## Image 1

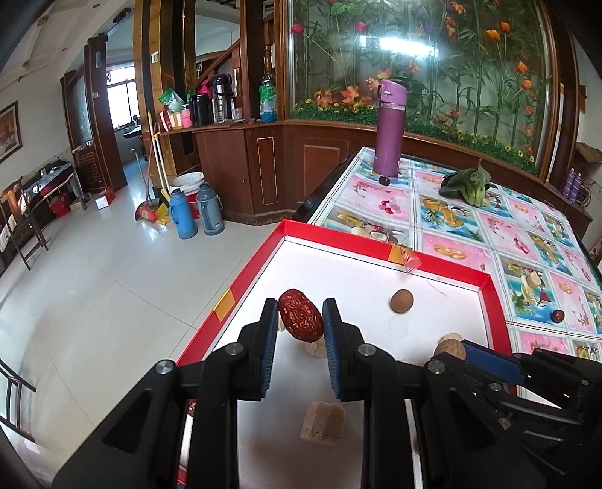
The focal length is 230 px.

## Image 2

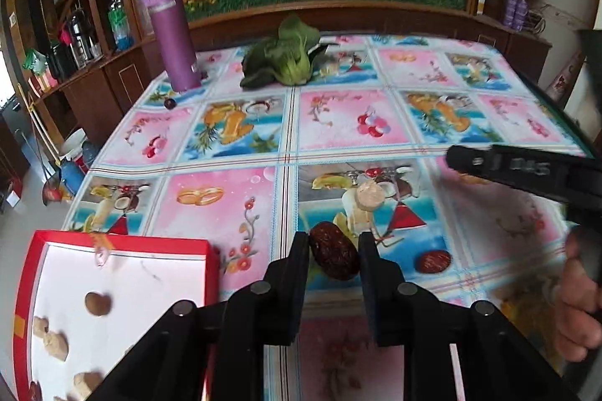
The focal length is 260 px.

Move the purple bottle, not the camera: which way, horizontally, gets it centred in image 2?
right
